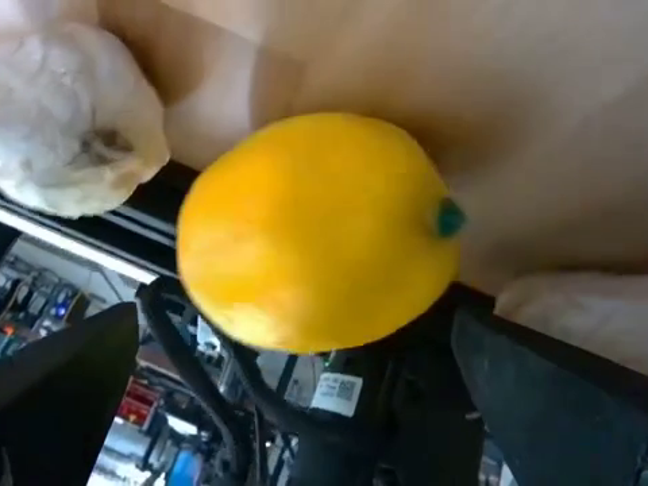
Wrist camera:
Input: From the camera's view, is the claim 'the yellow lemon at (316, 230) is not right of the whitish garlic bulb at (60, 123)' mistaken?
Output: yes
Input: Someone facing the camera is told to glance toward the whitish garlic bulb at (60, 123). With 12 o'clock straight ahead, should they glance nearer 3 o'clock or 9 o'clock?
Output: 3 o'clock
